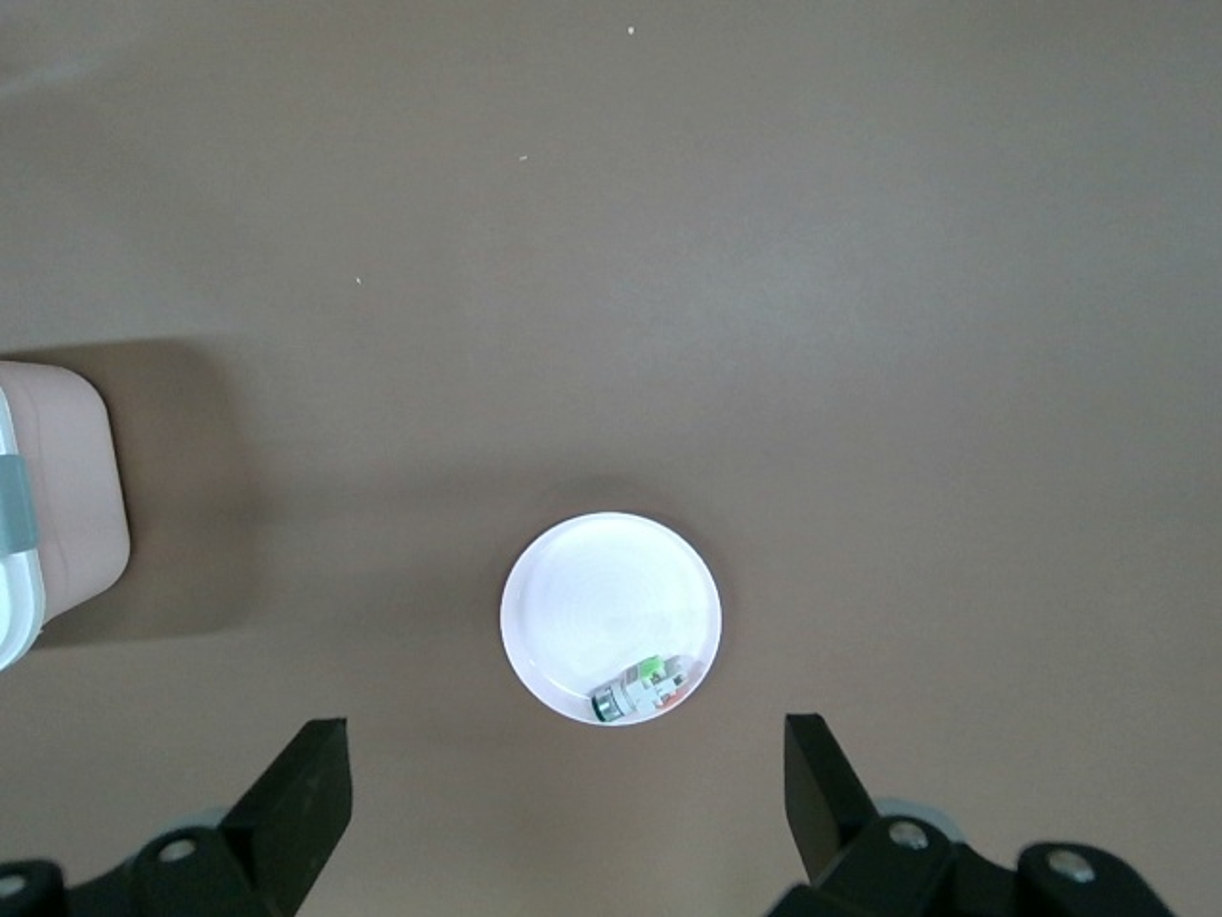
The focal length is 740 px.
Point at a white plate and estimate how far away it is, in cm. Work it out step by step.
Location: (590, 602)
Endpoints: (501, 618), (720, 618)
Span in pixels = 720 - 501 = 219 px
Physical span ≈ 18.4 cm
Depth = focal length * physical span / span in pixels = 740 * 18.4 / 219 = 62.2 cm
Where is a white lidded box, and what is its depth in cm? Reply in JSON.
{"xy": [41, 518], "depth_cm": 50.8}
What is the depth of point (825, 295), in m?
0.593
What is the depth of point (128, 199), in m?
0.602
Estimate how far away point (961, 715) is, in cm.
63.3
